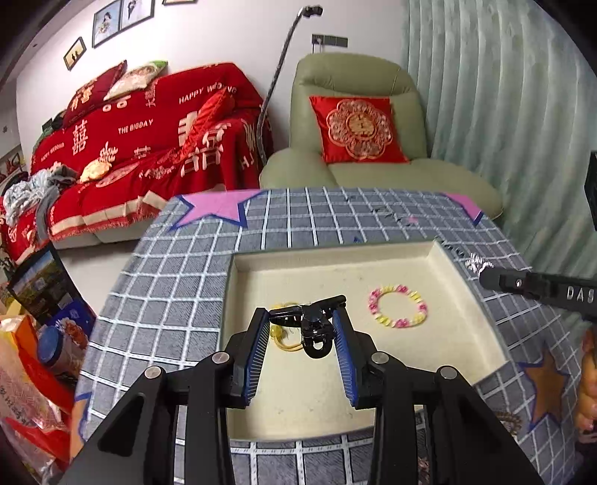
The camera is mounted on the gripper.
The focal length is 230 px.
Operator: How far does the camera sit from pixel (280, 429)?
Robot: 15.5 cm
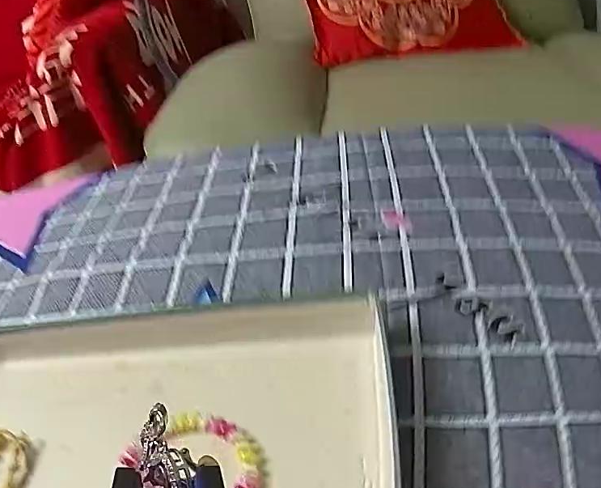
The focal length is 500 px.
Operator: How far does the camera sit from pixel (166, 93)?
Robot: 85.0 cm
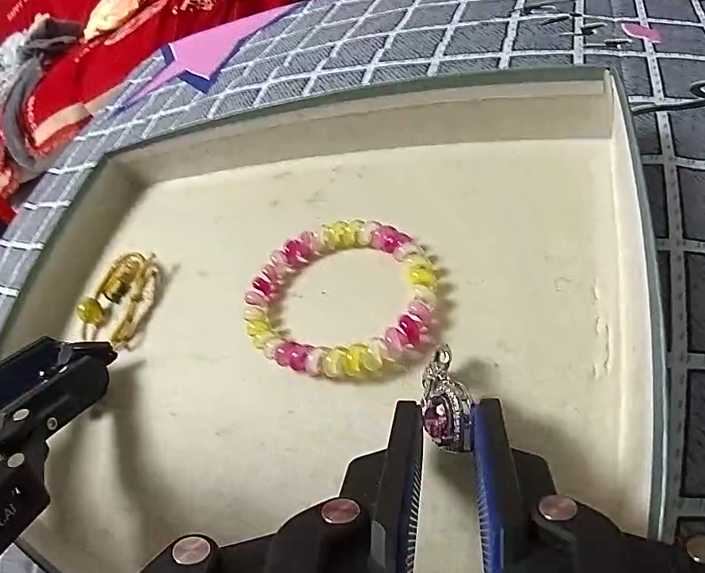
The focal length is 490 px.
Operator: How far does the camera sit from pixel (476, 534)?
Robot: 11.3 cm
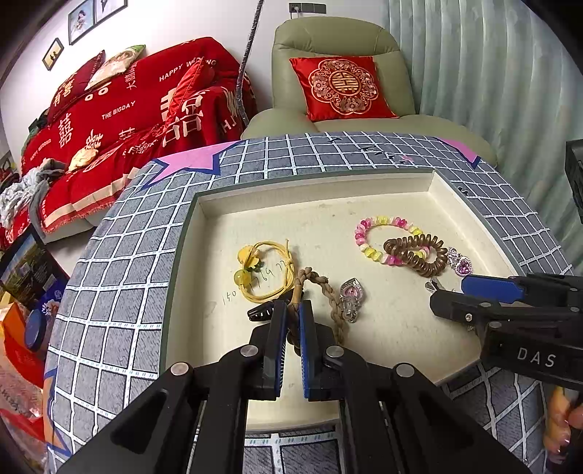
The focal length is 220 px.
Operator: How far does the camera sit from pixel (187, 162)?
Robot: 35.3 cm
